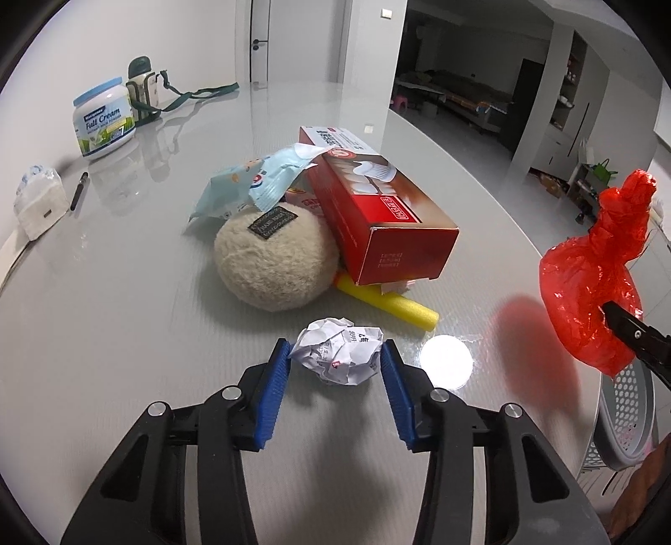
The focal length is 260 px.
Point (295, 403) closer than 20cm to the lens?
yes
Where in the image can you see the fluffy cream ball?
(273, 263)
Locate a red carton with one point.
(377, 201)
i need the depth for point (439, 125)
The camera is 306.7cm from point (439, 125).
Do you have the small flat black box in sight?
no
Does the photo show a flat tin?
no
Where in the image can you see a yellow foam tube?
(402, 308)
